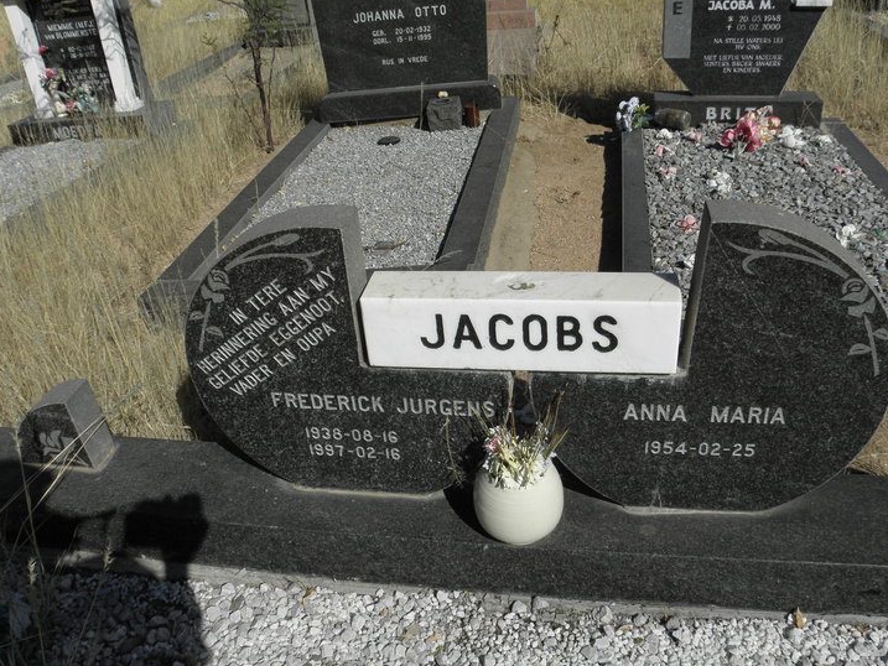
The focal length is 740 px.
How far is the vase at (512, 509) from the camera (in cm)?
132.9
